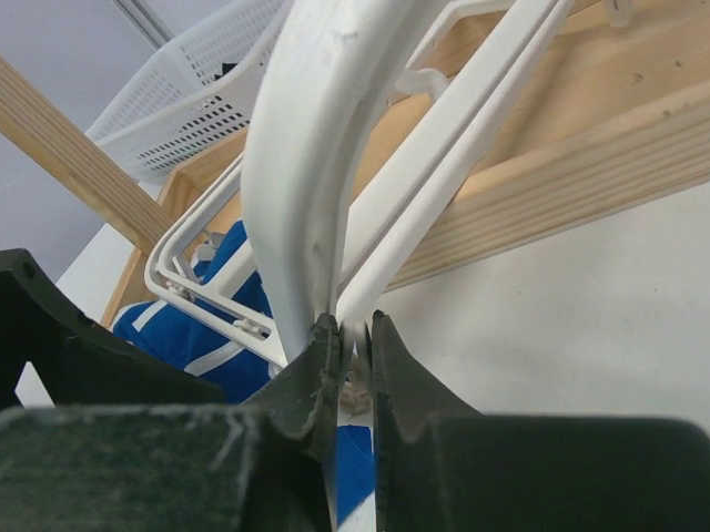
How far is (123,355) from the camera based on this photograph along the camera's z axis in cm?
22.0

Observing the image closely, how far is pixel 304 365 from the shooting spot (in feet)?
0.33

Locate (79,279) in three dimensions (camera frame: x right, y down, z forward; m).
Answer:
(-0.374, 0.019, 0.641)

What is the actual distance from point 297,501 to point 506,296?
251mm

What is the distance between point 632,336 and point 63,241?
813 mm

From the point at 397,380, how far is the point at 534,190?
20.8cm

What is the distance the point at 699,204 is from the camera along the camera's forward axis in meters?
0.25

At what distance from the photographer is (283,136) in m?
0.10

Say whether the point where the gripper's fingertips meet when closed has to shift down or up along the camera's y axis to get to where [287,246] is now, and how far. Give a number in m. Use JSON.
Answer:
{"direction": "up", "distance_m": 0.023}

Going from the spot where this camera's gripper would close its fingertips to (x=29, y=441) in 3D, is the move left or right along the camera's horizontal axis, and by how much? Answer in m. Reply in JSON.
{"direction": "left", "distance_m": 0.022}

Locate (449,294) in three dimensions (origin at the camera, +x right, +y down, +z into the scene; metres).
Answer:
(0.060, 0.018, 0.302)

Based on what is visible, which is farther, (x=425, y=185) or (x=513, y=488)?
(x=425, y=185)

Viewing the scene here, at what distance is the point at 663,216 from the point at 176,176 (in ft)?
1.59

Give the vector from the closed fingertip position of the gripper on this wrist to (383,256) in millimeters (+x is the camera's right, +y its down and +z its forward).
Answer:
(11, -22, 39)

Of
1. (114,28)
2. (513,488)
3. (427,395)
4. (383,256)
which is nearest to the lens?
(513,488)

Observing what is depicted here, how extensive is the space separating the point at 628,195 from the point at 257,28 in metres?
0.61

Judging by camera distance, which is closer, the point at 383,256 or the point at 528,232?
the point at 383,256

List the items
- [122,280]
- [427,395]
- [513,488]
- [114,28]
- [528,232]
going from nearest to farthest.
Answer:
[513,488], [427,395], [528,232], [122,280], [114,28]

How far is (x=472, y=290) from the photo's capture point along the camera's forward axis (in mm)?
295

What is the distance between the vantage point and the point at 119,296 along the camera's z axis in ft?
1.46

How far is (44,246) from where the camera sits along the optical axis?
744 millimetres

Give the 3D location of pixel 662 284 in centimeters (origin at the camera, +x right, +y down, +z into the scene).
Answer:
(15.5, 0.9, 23.5)

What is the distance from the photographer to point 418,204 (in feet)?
0.65

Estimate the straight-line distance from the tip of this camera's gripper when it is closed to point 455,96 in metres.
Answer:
0.14

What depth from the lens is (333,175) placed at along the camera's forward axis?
0.10 meters

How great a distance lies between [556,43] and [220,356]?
365mm
